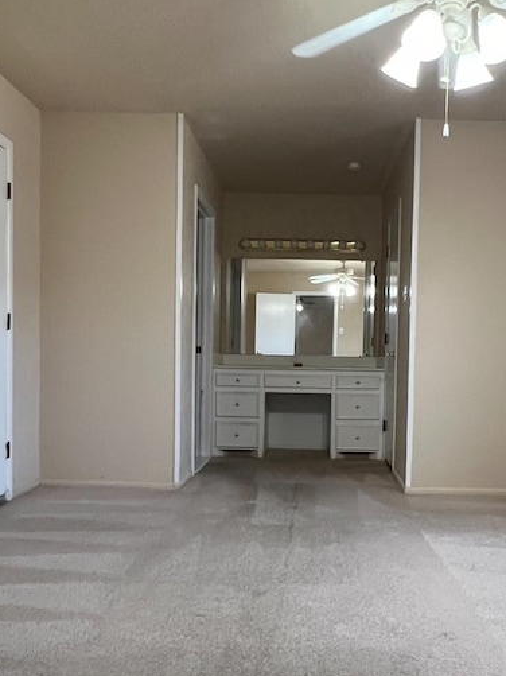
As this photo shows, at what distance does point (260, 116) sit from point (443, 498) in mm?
2583

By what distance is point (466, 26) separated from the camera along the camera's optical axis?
2153mm

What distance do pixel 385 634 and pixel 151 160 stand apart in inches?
126

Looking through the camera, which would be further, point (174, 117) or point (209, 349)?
point (209, 349)

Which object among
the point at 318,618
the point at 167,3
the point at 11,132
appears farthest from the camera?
the point at 11,132

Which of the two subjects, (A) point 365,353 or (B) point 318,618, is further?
(A) point 365,353

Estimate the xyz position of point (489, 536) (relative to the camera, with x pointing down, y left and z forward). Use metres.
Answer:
(0.93, -1.11, 2.83)

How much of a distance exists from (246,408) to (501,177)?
269cm

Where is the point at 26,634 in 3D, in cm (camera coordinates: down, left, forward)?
(86, 65, 186)

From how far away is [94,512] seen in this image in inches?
131

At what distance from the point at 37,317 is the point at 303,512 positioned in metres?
2.06

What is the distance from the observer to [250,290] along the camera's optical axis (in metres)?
6.12

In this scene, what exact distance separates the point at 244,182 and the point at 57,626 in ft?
14.6

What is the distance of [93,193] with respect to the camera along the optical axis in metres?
4.13

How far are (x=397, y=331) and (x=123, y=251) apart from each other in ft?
6.37

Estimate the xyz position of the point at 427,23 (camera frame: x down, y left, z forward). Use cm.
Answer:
(-103, -58, 210)

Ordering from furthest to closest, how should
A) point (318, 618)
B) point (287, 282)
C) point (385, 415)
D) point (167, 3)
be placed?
point (287, 282)
point (385, 415)
point (167, 3)
point (318, 618)

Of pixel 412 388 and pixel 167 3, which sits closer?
pixel 167 3

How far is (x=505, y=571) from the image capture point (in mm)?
2332

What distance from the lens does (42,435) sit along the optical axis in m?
4.10

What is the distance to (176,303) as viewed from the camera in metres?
4.04

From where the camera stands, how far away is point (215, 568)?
7.89 ft

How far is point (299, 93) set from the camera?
357cm
